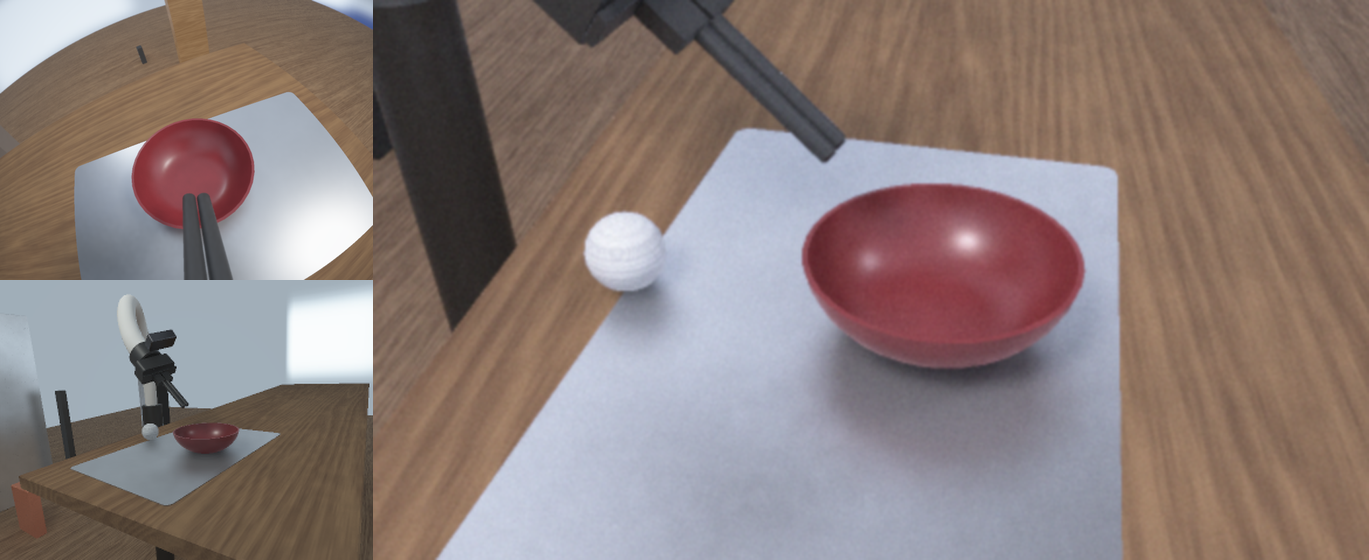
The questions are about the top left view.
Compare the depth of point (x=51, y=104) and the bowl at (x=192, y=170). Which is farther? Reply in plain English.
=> Point (x=51, y=104), by depth.
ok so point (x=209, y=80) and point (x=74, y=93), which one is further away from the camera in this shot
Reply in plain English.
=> Point (x=74, y=93) is more distant.
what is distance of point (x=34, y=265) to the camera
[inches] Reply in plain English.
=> Its depth is about 7.7 inches.
